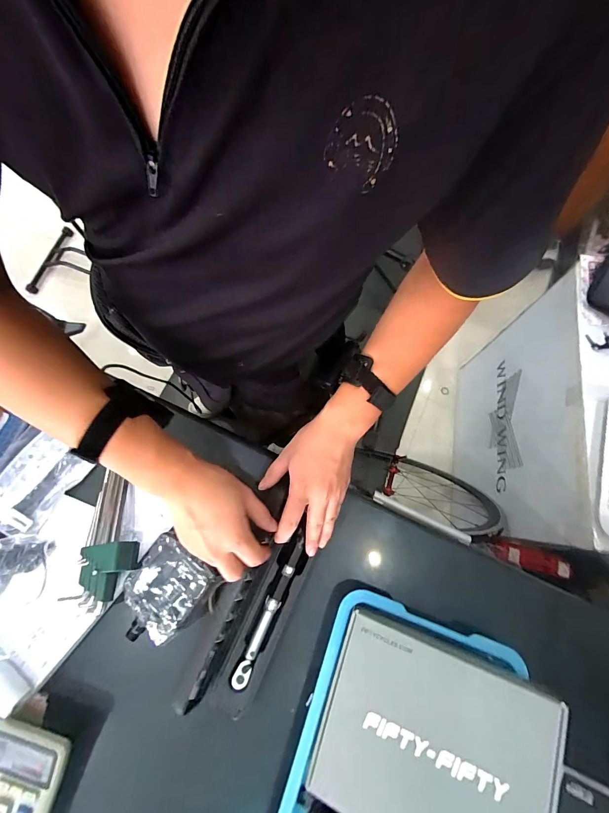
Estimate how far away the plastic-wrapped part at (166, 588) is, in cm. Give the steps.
Endpoints: (197, 558), (126, 638)
Actual span ≈ 13.2 cm
Span in pixels = √((197 - 126)² + (638 - 558)²) = 107 px
Focal length ≈ 330 px
Distance = focal length × actual span / span in pixels = 330 × 13.2 / 107 = 40.7 cm
